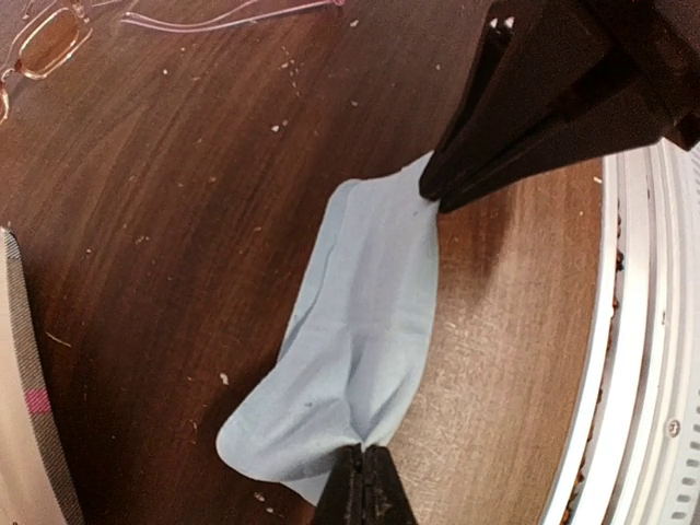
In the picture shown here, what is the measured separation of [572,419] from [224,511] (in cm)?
16.1

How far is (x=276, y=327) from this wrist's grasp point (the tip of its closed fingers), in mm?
71

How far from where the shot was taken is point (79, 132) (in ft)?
0.534

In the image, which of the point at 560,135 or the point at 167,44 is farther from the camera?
the point at 167,44

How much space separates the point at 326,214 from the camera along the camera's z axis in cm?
16.3

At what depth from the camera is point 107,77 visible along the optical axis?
17.6 cm

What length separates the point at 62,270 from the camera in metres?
0.141

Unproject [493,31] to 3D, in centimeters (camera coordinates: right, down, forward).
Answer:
(4.5, -8.2, 10.0)

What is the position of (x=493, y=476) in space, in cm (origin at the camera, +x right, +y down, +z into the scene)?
(5.9, 8.8, 13.7)

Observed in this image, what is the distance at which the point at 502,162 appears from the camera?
9.9cm

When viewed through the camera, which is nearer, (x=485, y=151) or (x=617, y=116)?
(x=617, y=116)

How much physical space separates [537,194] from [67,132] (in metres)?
0.276

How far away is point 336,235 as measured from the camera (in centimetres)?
15.8

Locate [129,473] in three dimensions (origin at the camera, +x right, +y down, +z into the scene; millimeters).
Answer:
(-98, 85, 121)

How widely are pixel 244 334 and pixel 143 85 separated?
0.164 metres

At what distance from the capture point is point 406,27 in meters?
0.209

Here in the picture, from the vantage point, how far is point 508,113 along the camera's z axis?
0.086 m

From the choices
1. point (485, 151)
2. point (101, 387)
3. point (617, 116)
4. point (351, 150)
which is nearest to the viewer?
point (617, 116)

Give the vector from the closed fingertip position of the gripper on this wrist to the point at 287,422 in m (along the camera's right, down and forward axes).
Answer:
(-0.023, -0.009, 0.009)

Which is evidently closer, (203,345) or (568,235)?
(203,345)

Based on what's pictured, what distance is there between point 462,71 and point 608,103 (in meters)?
0.156

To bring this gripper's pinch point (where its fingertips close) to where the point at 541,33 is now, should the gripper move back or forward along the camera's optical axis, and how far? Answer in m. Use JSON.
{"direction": "back", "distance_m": 0.029}

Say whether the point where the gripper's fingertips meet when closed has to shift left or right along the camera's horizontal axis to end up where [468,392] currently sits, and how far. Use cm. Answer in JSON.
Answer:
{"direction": "right", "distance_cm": 4.5}

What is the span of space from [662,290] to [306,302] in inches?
8.18

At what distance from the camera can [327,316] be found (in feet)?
0.436

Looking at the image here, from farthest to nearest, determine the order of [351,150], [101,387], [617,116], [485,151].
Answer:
[351,150] → [101,387] → [485,151] → [617,116]

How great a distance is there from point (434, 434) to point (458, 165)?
0.345 feet
